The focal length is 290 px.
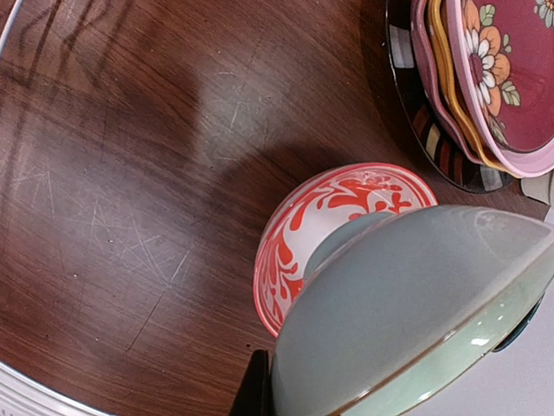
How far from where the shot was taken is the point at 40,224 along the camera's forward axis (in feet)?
0.482

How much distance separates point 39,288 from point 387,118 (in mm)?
279

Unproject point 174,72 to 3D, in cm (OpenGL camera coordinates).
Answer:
(-6.0, 7.5, -14.6)

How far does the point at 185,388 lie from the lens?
220 mm

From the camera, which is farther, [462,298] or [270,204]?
[270,204]

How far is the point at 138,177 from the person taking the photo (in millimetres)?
159

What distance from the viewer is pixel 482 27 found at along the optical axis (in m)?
0.124

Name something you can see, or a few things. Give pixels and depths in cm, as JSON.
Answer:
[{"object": "red-and-white patterned bowl", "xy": [320, 217], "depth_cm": 17.8}, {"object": "pale-green bowl", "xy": [407, 313], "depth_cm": 5.6}]

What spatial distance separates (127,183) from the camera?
6.20 inches

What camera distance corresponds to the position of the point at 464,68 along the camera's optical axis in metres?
0.116

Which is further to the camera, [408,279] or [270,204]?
[270,204]

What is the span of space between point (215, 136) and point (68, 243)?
0.396 ft

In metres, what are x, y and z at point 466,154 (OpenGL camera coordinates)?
(0.126, 0.035, -0.171)

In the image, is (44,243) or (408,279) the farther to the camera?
(44,243)

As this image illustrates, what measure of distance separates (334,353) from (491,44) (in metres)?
0.190

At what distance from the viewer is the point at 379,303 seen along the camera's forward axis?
6.1 cm

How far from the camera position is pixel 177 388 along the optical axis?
21.7cm

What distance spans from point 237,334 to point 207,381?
0.213ft
